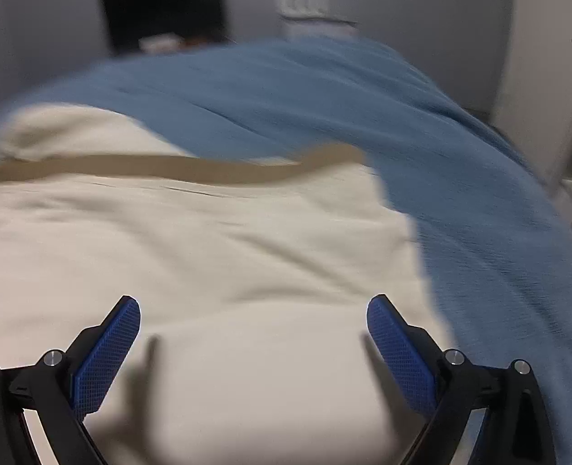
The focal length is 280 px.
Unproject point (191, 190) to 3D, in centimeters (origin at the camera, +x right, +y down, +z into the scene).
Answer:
(-7.4, -3.3, 21.2)

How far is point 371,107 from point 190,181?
23.0 centimetres

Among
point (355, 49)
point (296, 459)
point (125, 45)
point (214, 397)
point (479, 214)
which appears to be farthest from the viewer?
point (125, 45)

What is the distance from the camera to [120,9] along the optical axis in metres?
1.00

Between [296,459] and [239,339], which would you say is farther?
[239,339]

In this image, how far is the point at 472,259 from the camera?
0.592 ft

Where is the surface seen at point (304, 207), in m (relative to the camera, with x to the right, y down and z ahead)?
(0.014, -0.018, 0.201)

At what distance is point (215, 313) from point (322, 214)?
3.90 inches

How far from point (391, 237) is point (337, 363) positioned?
0.307 ft

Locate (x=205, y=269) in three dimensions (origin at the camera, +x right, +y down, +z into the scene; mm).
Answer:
(-49, 23, 166)

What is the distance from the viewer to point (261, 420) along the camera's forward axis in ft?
0.35

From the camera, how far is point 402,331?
85 mm

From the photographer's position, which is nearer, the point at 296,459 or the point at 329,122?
the point at 296,459

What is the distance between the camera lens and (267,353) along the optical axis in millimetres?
129

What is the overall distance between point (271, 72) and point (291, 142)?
225 millimetres

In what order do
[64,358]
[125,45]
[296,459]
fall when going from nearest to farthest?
[64,358] < [296,459] < [125,45]

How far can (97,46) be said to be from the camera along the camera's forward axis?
3.963 feet

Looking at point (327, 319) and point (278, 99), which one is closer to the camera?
point (327, 319)

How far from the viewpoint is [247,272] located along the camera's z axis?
0.17 meters

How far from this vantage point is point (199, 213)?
0.652 feet

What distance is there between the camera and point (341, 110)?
0.31 m

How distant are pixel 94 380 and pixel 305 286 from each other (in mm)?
120
